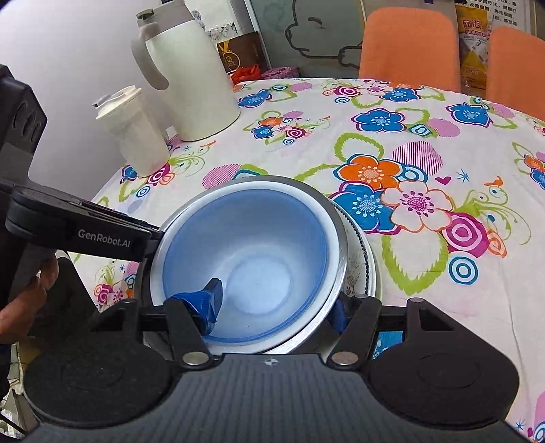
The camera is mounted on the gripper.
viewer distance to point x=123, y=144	348 mm.
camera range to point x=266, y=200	161 mm.
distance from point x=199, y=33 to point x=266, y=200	357 mm.
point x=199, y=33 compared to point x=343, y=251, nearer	Point x=343, y=251.
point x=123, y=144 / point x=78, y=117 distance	313 mm.
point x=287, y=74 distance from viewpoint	1364 mm.
